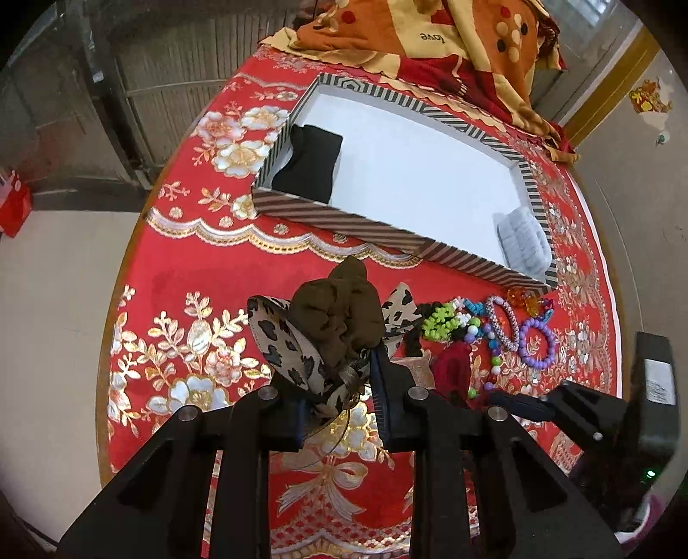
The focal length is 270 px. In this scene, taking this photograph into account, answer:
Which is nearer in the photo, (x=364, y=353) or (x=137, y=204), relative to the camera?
(x=364, y=353)

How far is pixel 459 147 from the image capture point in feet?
1.046

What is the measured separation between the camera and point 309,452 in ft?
0.544

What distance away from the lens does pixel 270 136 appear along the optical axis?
25.8 cm

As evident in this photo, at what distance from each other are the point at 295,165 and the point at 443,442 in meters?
0.210

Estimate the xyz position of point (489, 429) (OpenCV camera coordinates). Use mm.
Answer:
(44, 44, 60)

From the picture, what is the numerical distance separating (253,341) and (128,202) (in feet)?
4.584

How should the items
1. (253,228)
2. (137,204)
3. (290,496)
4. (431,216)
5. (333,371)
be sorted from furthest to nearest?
1. (137,204)
2. (431,216)
3. (253,228)
4. (290,496)
5. (333,371)

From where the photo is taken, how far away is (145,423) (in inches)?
5.57

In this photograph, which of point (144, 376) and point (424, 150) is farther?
point (424, 150)

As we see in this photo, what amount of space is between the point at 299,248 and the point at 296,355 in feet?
0.443

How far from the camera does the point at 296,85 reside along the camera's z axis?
1.011ft

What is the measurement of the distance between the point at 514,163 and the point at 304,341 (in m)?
0.423

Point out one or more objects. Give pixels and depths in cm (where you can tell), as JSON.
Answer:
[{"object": "twisted rope bracelet", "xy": [505, 323]}, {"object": "red floral tablecloth", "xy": [193, 275], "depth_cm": 19.2}, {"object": "striped box", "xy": [336, 217], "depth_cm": 20.3}, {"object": "leopard-print bow", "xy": [292, 344], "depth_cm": 9.8}, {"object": "grey fuzzy scrunchie", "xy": [522, 240], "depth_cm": 24.0}, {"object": "purple bead bracelet", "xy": [537, 341]}]

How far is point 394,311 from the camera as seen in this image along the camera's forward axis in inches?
5.40

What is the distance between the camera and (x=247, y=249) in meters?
0.210

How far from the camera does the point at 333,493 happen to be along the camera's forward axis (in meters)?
0.156

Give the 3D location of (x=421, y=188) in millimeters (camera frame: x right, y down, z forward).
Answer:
(89, -102, 270)
